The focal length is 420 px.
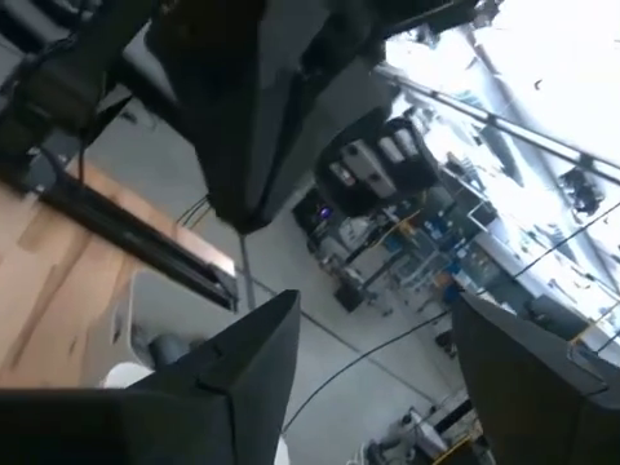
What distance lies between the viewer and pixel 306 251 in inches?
194.43

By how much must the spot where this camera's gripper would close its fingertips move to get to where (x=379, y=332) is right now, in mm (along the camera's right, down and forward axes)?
(762, 1101, 4522)

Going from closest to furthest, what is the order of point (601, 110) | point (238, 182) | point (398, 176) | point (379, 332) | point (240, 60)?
point (238, 182) < point (240, 60) < point (398, 176) < point (601, 110) < point (379, 332)

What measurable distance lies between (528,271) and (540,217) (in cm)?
63.6

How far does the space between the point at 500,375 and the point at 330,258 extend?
4.71m

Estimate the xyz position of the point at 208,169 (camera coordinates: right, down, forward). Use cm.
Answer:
(-2.9, -1.8, 12.3)

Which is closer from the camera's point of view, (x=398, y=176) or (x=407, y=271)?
(x=398, y=176)

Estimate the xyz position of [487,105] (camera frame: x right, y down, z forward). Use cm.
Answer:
(200.1, -143.2, 454.5)

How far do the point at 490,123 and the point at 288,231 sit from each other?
262.3 cm

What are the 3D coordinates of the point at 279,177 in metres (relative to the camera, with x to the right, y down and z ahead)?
(-0.009, -0.016, 0.124)

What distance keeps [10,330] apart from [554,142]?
15.409 feet

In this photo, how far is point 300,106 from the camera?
14.2 cm

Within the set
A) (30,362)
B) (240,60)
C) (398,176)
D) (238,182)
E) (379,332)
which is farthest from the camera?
(379,332)

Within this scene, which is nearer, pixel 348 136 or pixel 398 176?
pixel 348 136

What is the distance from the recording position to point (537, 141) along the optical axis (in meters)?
4.16

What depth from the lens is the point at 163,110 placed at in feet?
2.98

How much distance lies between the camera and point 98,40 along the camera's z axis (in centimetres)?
48.9

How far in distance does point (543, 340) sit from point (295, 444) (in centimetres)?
231.3

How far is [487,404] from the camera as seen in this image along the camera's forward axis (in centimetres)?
8.5

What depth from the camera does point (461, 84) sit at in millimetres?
4706

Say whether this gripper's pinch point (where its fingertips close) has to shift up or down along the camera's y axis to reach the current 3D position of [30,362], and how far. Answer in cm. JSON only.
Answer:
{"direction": "down", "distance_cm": 9.6}

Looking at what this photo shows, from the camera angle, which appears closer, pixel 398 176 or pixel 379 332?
pixel 398 176

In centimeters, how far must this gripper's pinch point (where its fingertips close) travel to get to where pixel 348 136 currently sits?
8.5

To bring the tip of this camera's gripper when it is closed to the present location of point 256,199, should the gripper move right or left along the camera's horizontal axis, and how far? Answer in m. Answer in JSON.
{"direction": "left", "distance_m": 0.034}

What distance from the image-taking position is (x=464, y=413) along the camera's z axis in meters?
3.26

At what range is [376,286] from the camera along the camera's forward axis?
4948mm

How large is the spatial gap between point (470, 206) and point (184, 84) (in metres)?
5.12
